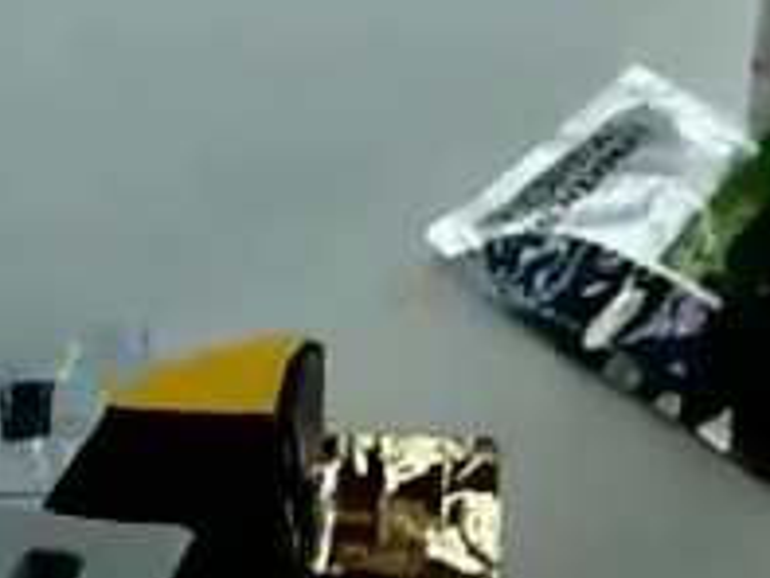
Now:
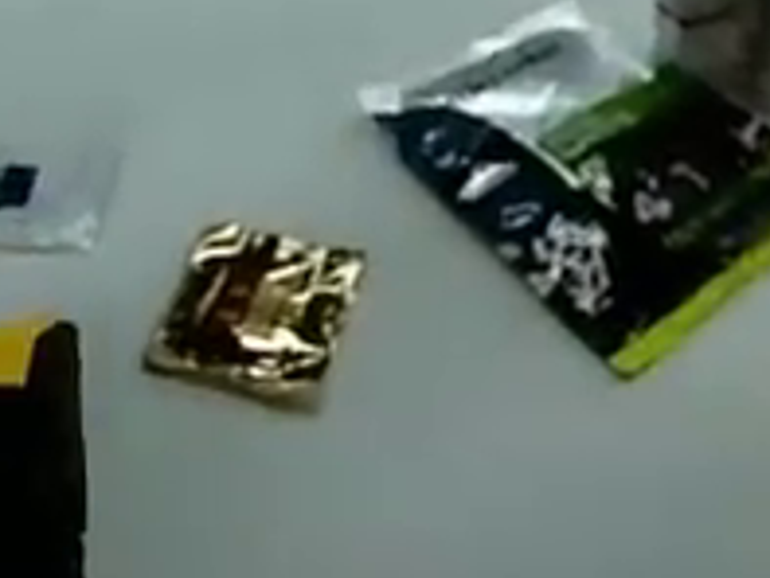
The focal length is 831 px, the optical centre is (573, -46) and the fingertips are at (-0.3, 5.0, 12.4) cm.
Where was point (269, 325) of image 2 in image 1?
[409, 551]
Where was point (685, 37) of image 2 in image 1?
out of view
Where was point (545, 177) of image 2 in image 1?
[680, 303]
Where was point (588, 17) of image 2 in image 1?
[667, 89]
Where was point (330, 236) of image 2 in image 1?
[436, 423]
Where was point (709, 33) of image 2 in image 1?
out of view
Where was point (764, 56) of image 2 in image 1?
out of view
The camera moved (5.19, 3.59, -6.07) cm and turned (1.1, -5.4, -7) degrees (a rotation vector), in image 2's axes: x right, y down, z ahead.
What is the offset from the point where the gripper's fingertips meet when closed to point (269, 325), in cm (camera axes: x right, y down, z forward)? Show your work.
Same point in image 1: (409, 551)
Lens distortion: too large to triangulate
Depth ≈ 23.5 cm
Right of the camera ≈ -9.8 cm
Down from the camera ≈ 11.9 cm
Offset = (right, down, depth) - fingertips = (-9.8, 11.9, 23.5) - (-0.3, 5.0, 12.4) = (-9.5, 6.9, 11.1) cm
If I closed now, would that point be between the fingertips? no
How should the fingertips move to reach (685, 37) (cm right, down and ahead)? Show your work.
Same point in image 1: out of view, so can't triangulate
Depth ≈ 33.8 cm
Right of the camera = (x - centre x) * depth / focal length = (685 - 573) * 33.8 / 831 = 4.6 cm
Down from the camera = (y - centre y) * depth / focal length = (37 - (-46)) * 33.8 / 831 = 3.4 cm
Offset = (right, down, depth) - fingertips = (4.6, 3.4, 33.8) - (-0.3, 5.0, 12.4) = (4.9, -1.6, 21.4) cm
If I closed now, would that point be between the fingertips? no
